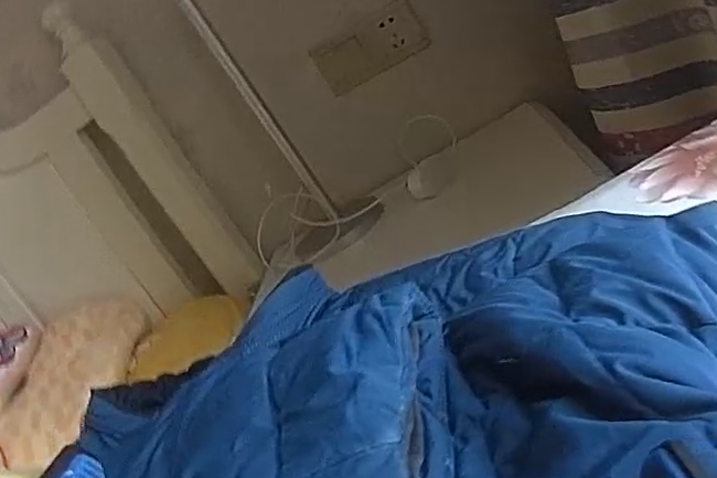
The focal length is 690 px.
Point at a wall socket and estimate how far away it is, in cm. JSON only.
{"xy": [374, 52], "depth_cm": 103.3}
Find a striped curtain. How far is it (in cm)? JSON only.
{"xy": [665, 4], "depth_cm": 65.2}
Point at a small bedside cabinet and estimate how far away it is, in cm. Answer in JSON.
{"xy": [489, 180], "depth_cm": 87.0}
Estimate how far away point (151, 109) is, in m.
1.06
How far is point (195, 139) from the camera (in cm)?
108.9
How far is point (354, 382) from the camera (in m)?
0.22
